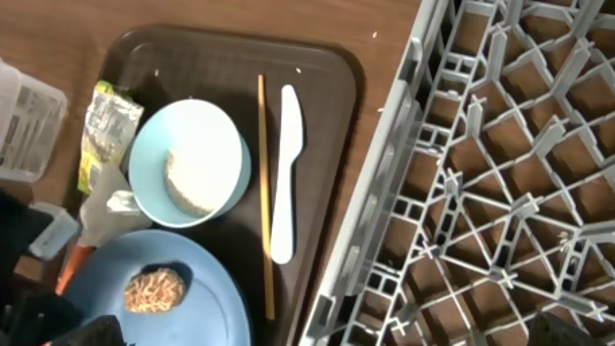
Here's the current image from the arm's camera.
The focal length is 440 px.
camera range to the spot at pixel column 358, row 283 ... 13.8 inches
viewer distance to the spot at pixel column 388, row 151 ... 12.7 inches
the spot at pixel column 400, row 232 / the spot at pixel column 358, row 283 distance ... 2.3 inches
